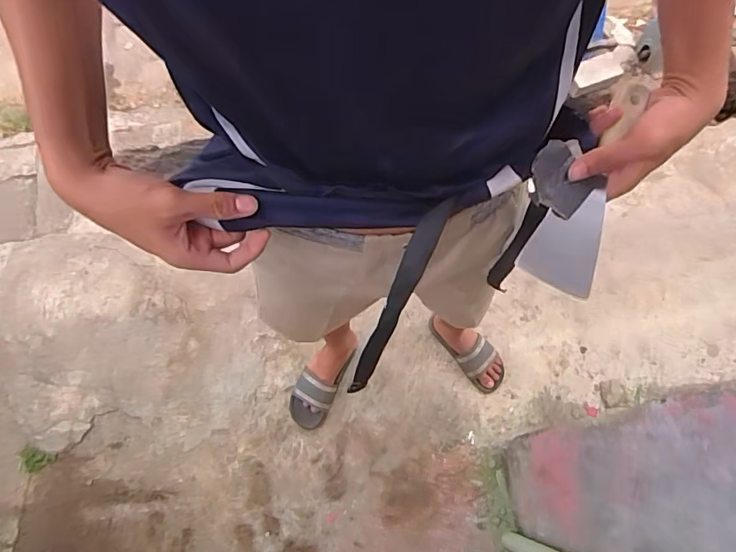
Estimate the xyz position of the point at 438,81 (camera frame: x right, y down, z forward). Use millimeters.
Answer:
(44, -121, 305)

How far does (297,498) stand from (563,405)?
0.810 metres

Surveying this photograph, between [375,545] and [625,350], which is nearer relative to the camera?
[375,545]

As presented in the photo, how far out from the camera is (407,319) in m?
1.498

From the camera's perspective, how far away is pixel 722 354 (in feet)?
4.749

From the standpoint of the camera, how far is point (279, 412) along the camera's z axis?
141.3 centimetres

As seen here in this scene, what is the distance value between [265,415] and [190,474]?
0.827 feet

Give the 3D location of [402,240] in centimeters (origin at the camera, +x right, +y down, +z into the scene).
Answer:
(3.6, -3.6, 49.8)

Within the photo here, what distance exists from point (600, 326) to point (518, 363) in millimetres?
307

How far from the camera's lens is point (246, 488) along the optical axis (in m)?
1.343

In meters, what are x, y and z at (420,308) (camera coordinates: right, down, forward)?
(0.165, 0.103, 1.507)

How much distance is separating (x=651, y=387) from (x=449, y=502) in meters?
0.698

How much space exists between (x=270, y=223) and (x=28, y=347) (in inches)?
57.78

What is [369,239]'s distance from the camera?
48.8 centimetres

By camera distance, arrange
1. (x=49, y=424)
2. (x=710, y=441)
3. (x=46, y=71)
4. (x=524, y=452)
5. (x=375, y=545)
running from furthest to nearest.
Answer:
(x=49, y=424) > (x=375, y=545) > (x=524, y=452) > (x=710, y=441) > (x=46, y=71)

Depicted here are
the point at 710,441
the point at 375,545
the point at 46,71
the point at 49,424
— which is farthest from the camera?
the point at 49,424

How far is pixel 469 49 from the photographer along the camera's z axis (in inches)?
11.05

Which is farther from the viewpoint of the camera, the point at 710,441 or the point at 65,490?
the point at 65,490

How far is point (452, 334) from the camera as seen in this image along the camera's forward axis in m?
1.338

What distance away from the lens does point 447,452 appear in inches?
53.03

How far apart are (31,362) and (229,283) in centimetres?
62.0

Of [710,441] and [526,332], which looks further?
[526,332]

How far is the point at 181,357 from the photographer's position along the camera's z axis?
58.93 inches
